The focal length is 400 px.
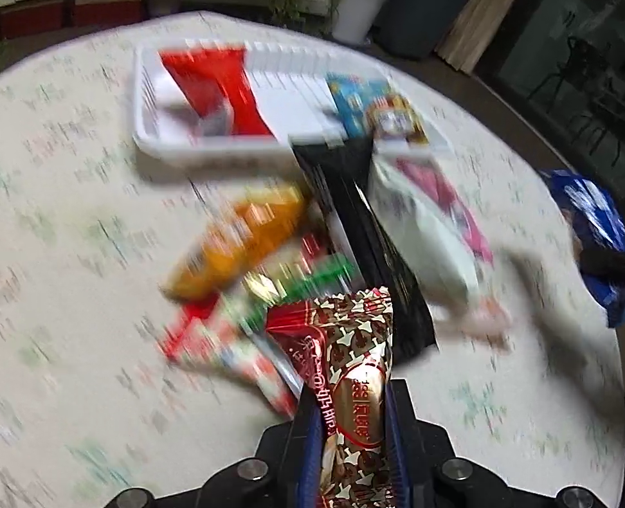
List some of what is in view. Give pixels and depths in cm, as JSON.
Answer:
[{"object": "brown-and-red snack packet", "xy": [350, 395], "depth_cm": 11.5}]

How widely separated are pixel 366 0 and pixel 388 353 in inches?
93.08

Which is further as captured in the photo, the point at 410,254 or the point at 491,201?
the point at 491,201

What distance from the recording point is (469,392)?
0.222 m

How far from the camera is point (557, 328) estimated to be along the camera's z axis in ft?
0.948

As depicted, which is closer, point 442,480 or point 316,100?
point 442,480

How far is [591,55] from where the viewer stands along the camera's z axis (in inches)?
85.16

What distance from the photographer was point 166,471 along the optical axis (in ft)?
0.494

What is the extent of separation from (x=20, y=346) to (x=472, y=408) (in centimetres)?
26.3

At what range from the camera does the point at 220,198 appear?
0.276m

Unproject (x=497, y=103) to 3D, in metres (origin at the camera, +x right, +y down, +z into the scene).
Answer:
(1.247, -1.083, 2.405)

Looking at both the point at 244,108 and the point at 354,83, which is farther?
the point at 354,83

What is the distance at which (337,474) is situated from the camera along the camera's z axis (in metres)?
0.105

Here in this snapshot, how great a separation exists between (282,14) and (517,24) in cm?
170.5

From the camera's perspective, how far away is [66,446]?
0.141m

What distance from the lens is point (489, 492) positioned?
6.3cm

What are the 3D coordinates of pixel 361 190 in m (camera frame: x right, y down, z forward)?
(0.028, -0.037, 0.229)

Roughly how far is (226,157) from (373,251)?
14.1 centimetres
